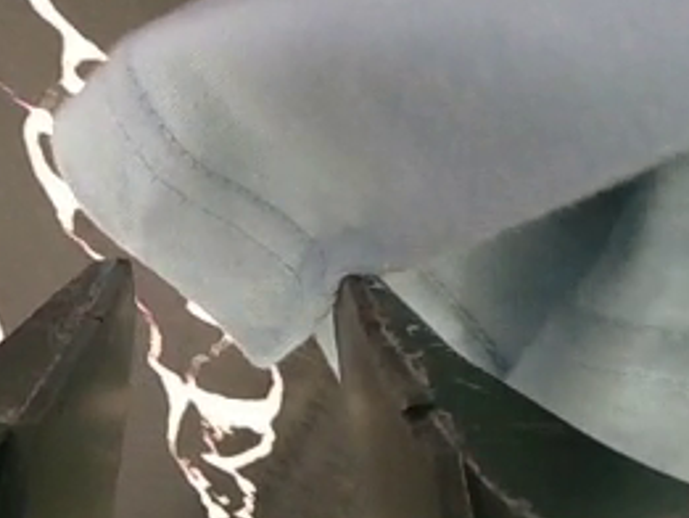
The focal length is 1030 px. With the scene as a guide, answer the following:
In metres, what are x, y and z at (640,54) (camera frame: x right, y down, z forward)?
(0.034, -0.024, 0.120)

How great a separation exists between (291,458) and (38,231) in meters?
0.064

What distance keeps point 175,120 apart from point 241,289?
0.094ft

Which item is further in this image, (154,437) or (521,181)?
(154,437)

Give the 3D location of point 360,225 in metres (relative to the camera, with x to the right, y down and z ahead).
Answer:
(0.002, -0.005, 0.148)

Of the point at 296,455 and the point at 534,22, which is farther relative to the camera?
the point at 296,455

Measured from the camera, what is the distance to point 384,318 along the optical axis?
0.126 meters

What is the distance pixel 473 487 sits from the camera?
78 millimetres

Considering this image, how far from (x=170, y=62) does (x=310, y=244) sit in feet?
0.112

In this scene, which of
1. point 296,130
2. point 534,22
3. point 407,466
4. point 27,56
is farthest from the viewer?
point 27,56

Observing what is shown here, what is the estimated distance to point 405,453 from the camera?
9.9 cm

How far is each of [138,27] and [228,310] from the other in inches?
1.95

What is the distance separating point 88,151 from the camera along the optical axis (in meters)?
0.162

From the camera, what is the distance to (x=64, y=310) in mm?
122

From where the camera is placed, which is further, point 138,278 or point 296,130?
point 138,278

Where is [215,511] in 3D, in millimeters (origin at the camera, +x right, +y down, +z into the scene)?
(-26, 50, 209)

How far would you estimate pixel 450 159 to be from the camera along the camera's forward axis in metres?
0.136

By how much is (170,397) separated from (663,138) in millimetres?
113

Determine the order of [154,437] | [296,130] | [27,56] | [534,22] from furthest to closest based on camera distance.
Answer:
1. [154,437]
2. [27,56]
3. [296,130]
4. [534,22]

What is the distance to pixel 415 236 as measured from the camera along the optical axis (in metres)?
0.144

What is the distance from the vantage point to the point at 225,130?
0.150m

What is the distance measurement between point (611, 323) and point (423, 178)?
30 mm

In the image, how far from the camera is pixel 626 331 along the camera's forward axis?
0.438 feet
